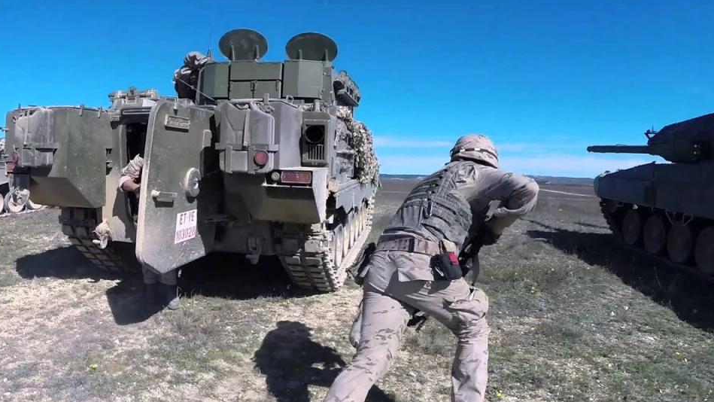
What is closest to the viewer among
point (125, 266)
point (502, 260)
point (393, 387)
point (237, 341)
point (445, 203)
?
point (445, 203)

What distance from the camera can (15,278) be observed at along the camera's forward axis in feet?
21.3

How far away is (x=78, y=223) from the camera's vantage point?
599 centimetres

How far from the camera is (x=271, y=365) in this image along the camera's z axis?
421cm

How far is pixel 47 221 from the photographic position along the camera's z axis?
11.6m

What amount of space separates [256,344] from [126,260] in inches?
109

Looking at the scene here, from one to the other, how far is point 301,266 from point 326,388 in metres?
2.14

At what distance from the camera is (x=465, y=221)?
125 inches

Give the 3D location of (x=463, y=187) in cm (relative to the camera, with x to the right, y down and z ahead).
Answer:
(60, -7, 322)

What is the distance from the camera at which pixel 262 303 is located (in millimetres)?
5890

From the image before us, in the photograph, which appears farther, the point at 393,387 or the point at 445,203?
the point at 393,387

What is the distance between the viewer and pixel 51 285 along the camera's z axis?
632cm

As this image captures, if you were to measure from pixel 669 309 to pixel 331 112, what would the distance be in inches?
165

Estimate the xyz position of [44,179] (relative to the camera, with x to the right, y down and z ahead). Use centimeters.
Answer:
(-292, -20, 526)

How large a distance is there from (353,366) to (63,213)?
4.61 metres

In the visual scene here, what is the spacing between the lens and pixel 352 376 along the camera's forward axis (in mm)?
2704

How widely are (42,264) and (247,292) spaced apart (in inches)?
118

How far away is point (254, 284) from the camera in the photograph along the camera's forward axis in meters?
6.69

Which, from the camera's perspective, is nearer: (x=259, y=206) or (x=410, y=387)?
(x=410, y=387)

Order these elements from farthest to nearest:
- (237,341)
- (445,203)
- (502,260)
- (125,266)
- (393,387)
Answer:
(502,260) > (125,266) > (237,341) > (393,387) > (445,203)

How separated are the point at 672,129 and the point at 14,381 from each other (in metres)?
10.5

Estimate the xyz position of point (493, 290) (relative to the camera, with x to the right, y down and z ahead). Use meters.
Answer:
(1.62, 1.06, 6.71)

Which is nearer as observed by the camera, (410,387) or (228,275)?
(410,387)
